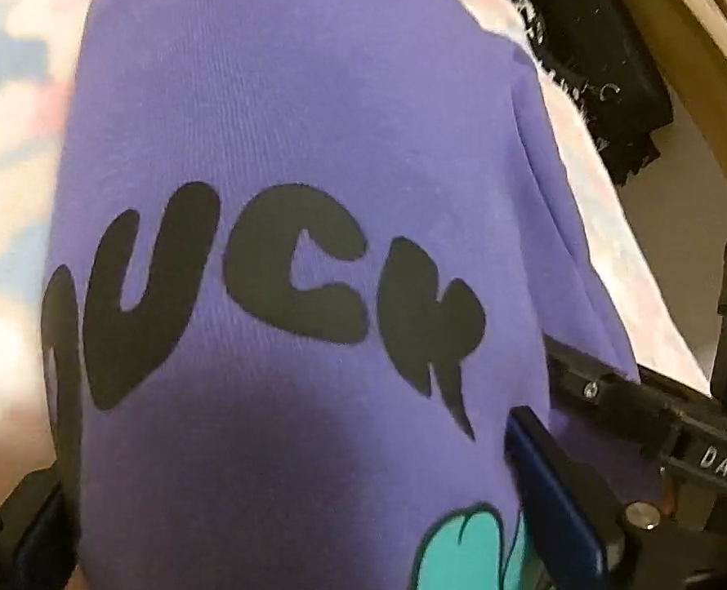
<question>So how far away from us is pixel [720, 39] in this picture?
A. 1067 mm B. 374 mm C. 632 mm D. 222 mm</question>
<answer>C. 632 mm</answer>
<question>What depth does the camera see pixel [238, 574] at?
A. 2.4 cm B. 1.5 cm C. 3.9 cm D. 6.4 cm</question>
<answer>D. 6.4 cm</answer>
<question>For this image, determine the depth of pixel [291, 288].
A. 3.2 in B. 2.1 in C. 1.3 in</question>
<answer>A. 3.2 in</answer>
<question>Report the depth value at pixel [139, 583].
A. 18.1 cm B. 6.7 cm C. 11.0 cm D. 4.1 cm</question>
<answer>B. 6.7 cm</answer>
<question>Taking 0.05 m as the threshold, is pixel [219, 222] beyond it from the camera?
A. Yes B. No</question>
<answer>A. Yes</answer>
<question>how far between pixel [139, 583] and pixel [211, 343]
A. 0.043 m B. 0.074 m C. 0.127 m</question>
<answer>A. 0.043 m</answer>
